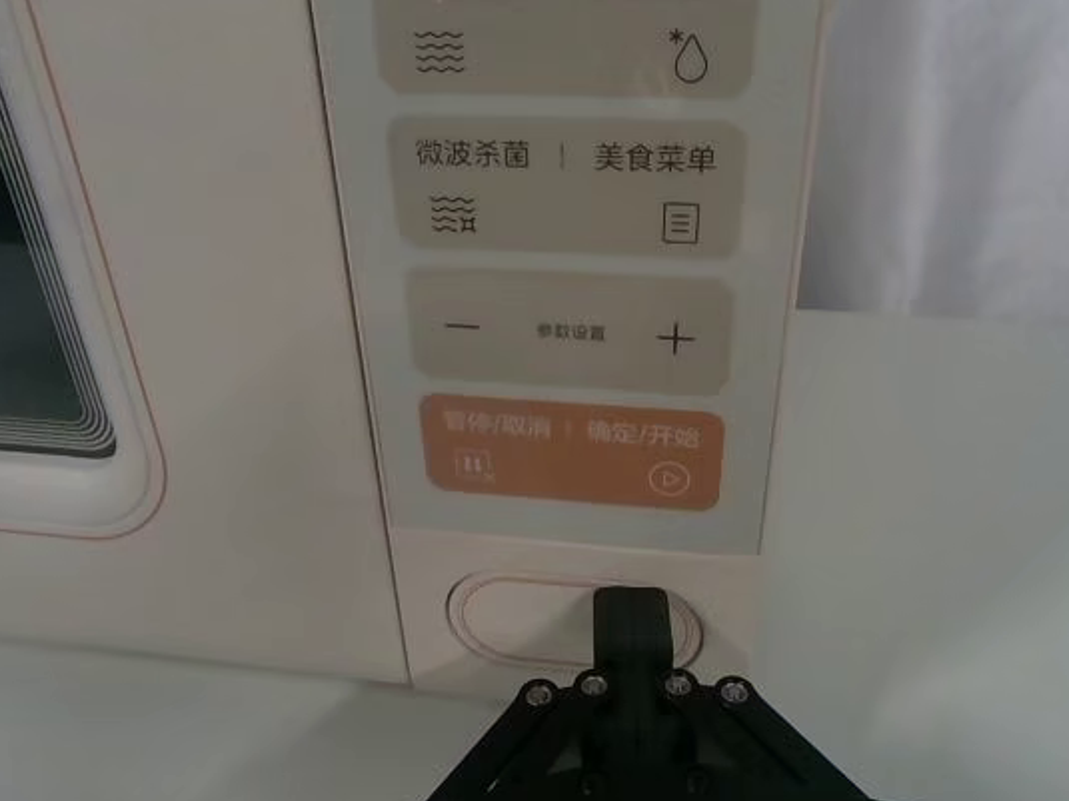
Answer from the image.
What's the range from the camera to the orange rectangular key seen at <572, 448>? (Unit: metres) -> 0.154 metres
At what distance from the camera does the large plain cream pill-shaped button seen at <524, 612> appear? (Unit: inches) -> 6.9 inches
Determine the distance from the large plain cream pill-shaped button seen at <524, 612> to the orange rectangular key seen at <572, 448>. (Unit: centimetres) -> 4.7 centimetres
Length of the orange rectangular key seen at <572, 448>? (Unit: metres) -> 0.060 metres
